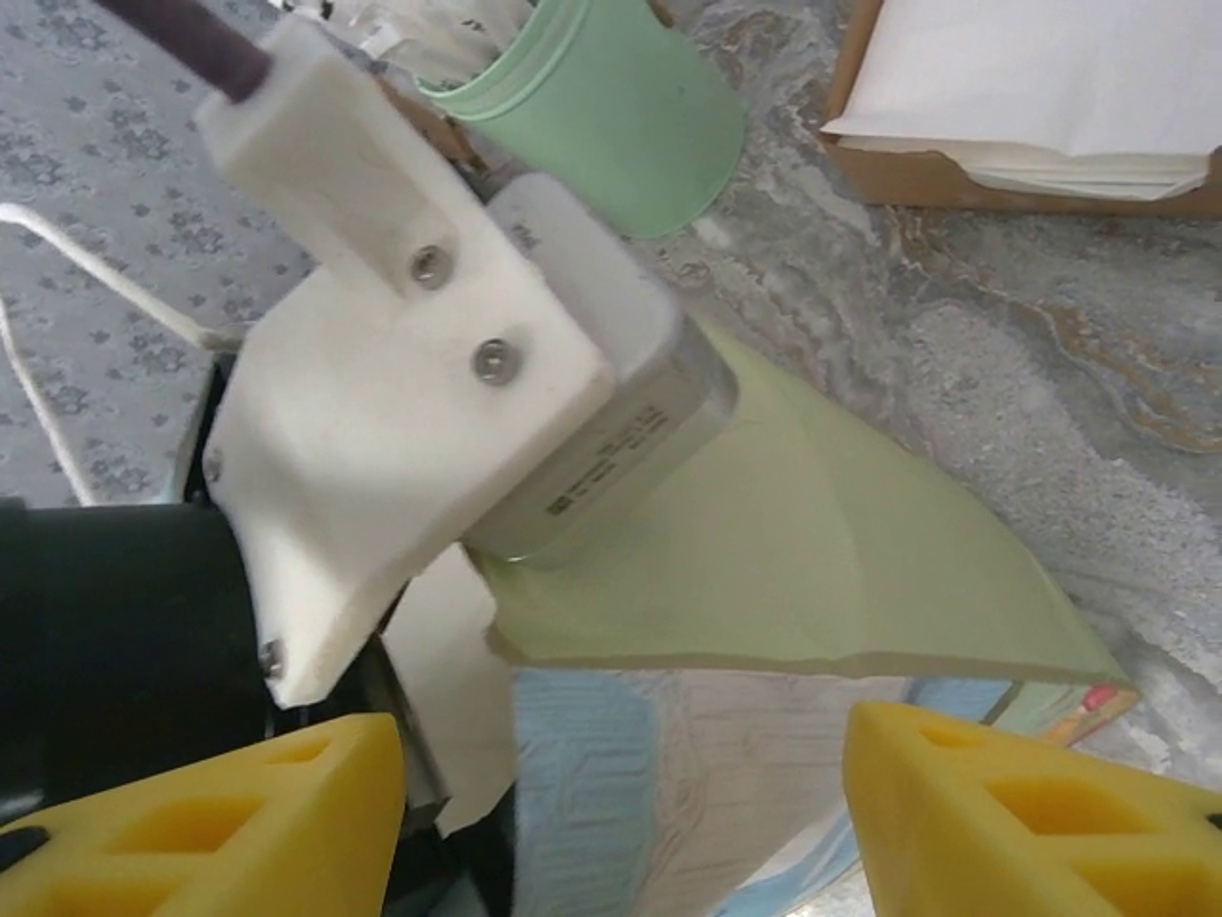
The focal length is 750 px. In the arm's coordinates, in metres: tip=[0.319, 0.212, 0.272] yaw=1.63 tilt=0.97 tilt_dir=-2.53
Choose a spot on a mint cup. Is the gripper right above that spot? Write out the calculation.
Mint cup: pixel (611, 94)
Spot straight below the gripper: (1027, 719)
Error right in the picture ≈ -0.107 m
Error up in the picture ≈ 0.286 m
Picture right, in the arm's axes = (cos(yaw), sin(yaw)) = (cos(1.63), sin(1.63)) = (-0.059, 0.998)
Picture up, in the arm's axes = (-sin(yaw), cos(yaw)) = (-0.998, -0.059)
Move = error right × picture right + error up × picture up = -0.107 × (-0.059, 0.998) + 0.286 × (-0.998, -0.059) = (-0.279, -0.124) m
Target = tip + move = (0.319, 0.212) + (-0.279, -0.124) = (0.040, 0.088) m
Length of the move = √((-0.279)² + (-0.124)²) = 0.305 m
Lined up (within 0.02 m)? 0.305 ≥ 0.02, so no
